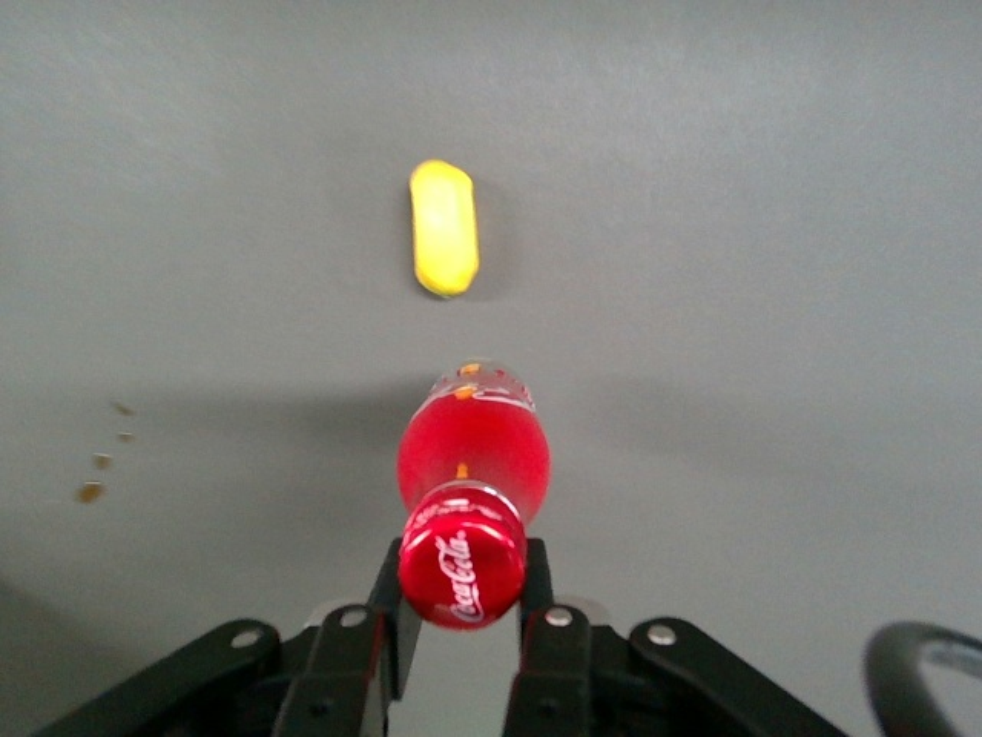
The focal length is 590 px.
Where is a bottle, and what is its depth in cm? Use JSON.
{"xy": [471, 467], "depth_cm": 16.4}
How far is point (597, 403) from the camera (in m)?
0.428
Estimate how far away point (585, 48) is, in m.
0.376
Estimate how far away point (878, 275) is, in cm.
41.2
